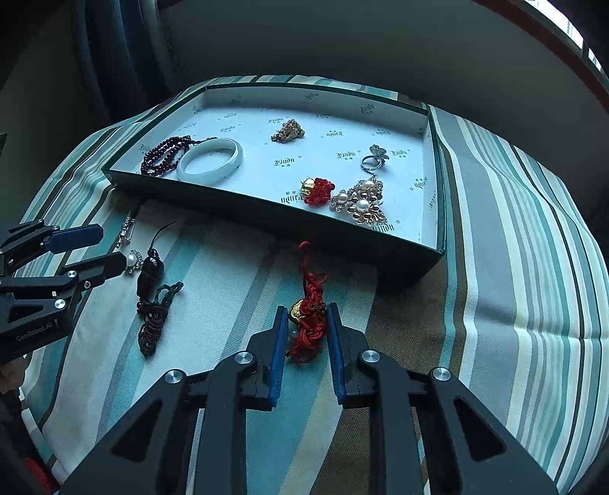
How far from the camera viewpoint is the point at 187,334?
0.127 metres

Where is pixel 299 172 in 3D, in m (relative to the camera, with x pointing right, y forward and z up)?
(-0.007, 0.197, 0.073)

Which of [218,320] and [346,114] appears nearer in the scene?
[218,320]

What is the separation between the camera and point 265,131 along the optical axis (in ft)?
0.776

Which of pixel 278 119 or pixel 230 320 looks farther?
pixel 278 119

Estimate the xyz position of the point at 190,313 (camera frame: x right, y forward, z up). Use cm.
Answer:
(-7.6, 13.4, -3.8)

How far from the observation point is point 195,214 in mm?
174

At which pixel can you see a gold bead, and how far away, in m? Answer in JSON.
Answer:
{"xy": [297, 312], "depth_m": 0.121}

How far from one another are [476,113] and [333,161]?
0.645m

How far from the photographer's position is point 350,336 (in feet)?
0.305

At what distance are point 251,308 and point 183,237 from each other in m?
0.083

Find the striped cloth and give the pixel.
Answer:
[514,267]

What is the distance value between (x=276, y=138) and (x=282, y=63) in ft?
1.908

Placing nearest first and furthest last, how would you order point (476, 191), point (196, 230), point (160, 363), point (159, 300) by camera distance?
point (160, 363)
point (159, 300)
point (196, 230)
point (476, 191)

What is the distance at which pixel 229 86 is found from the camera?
266 mm

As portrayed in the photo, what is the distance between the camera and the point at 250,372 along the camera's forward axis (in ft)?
0.242

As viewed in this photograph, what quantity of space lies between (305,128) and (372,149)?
87mm

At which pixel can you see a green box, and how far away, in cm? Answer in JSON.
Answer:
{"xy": [267, 213], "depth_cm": 14.2}

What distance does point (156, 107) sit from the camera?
16.35 inches

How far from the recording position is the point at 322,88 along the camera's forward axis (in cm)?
23.9
